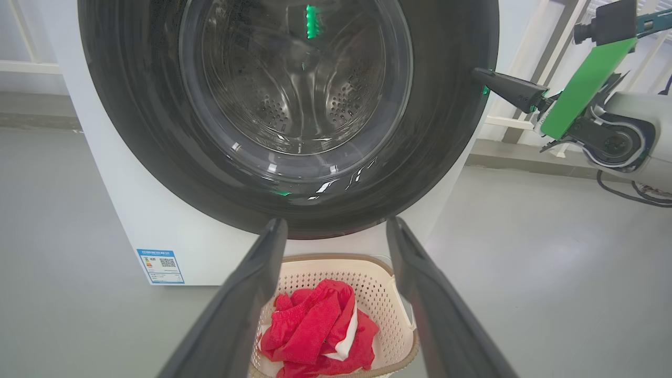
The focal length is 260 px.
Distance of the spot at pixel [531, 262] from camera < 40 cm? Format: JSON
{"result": false}
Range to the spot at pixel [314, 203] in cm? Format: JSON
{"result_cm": 41.1}
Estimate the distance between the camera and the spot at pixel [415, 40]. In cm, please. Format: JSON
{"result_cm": 29.6}
